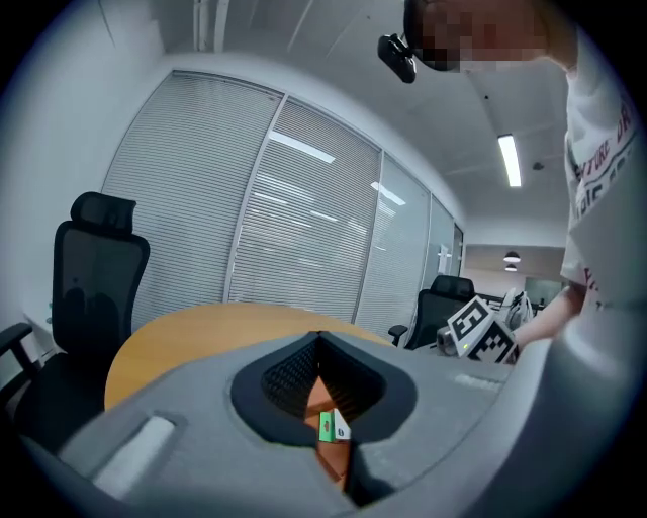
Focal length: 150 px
- lens-to-spot at pixel (354, 171) distance: 1.30 metres.
- the spot at pixel (442, 231) or the spot at pixel (360, 151) in front: The spot at pixel (360, 151).
- the spot at pixel (383, 328) observed depth: 1.60 metres.
- closest between the spot at pixel (435, 158) and the spot at pixel (382, 280): The spot at pixel (382, 280).
- measured depth of the spot at pixel (246, 304): 0.85 metres.
